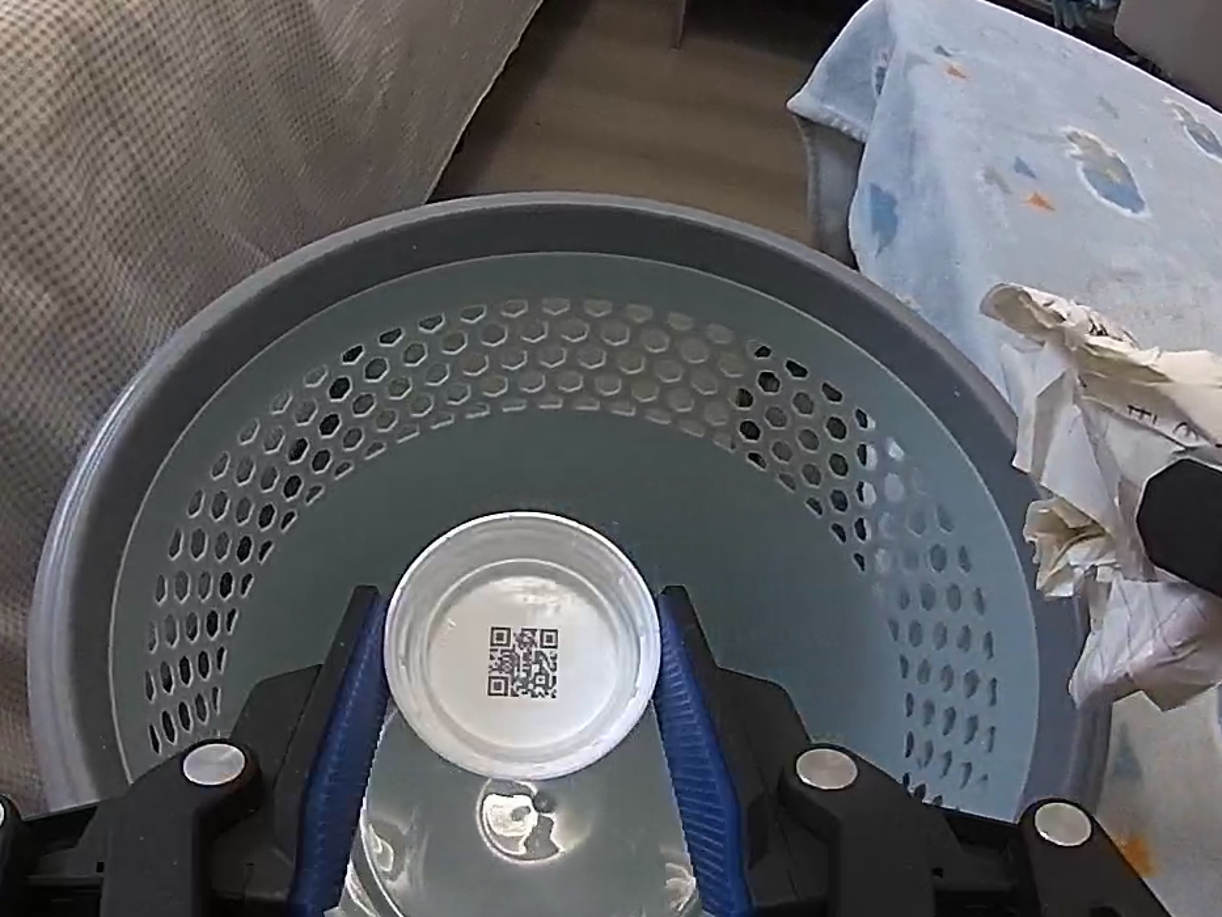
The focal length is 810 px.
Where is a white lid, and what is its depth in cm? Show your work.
Location: (524, 626)
Opposite edges: (521, 512), (521, 778)
Size in pixels = 778 - 512 = 266 px
Actual size ≈ 4.2 cm
Distance = focal length * actual size / size in pixels = 810 * 4.2 / 266 = 12.8 cm
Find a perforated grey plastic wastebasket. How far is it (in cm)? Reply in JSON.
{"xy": [538, 367], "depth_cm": 29.5}
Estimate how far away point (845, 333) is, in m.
0.240
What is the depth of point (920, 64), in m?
0.406
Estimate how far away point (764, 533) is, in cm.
30.2
